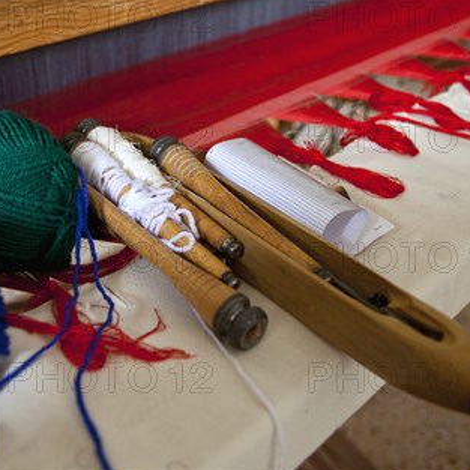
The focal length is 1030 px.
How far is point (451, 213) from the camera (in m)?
0.566
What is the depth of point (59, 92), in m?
0.720
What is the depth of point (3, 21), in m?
0.631
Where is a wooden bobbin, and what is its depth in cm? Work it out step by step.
Pixel: (188, 280)
Edge pixels: (89, 195), (260, 340)
Apparent size = sqrt((260 - 89)^2 + (340 - 195)^2) = 224 px
Physical size ≈ 9.8 cm
Depth = focal length * physical size / apparent size = 1030 * 9.8 / 224 = 45.1 cm
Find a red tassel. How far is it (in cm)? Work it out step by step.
Pixel: (87, 331)
Edge pixels: (8, 314), (188, 356)
Apparent size = sqrt((188 - 8)^2 + (356 - 314)^2) = 185 px
Physical size ≈ 8.3 cm
Depth = focal length * physical size / apparent size = 1030 * 8.3 / 185 = 46.2 cm
